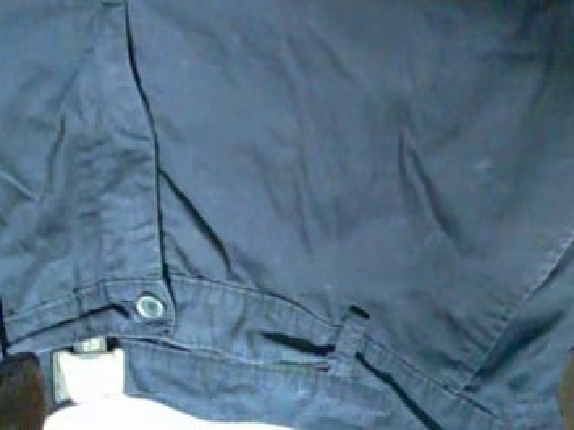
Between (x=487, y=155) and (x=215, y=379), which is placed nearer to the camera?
(x=487, y=155)

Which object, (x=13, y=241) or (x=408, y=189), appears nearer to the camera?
(x=408, y=189)

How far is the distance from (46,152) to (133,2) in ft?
0.319

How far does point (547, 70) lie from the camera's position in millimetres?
253

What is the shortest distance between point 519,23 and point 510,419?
20.9cm

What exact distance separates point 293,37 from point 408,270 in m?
0.136

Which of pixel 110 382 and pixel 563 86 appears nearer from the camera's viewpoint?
pixel 563 86

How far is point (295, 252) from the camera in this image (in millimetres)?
287

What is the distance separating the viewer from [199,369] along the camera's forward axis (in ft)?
1.007

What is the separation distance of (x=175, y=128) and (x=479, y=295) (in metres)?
0.185

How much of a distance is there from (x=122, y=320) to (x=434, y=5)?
242 mm

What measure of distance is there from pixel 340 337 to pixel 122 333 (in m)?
0.127

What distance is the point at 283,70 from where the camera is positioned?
0.891 feet

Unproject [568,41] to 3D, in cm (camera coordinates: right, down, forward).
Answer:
(13.7, -8.5, 24.9)

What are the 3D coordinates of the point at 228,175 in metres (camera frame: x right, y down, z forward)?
(-0.031, -0.022, 0.285)

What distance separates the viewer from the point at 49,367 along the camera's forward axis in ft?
1.050

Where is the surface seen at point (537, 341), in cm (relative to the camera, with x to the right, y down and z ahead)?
(13.3, 6.7, 27.6)

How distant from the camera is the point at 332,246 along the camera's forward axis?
0.932ft

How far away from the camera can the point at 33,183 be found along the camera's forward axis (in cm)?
30.1

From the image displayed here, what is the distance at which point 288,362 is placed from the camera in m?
0.299

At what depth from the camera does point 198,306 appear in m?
0.301
